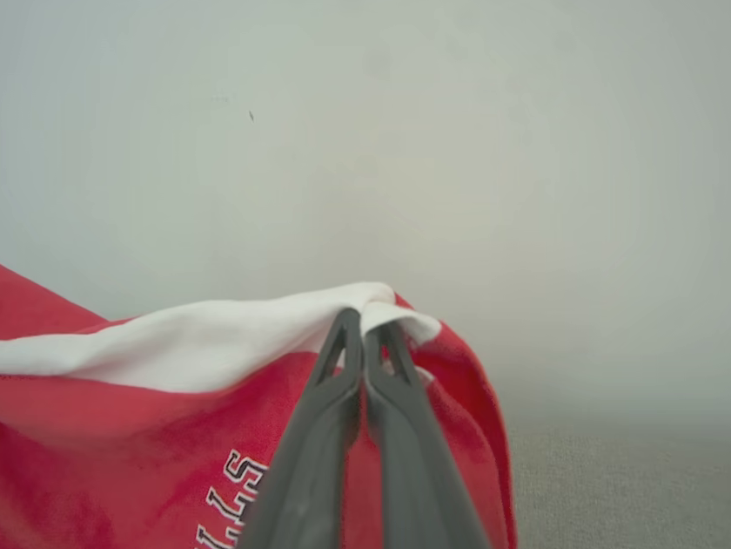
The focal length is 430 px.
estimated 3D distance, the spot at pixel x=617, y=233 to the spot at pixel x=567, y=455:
20 centimetres.
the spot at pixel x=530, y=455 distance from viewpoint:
32 centimetres.
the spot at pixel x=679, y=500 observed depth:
27 centimetres.
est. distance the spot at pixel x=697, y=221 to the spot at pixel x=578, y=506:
26 centimetres.
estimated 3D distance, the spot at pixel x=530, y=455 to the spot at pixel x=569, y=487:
4 centimetres.
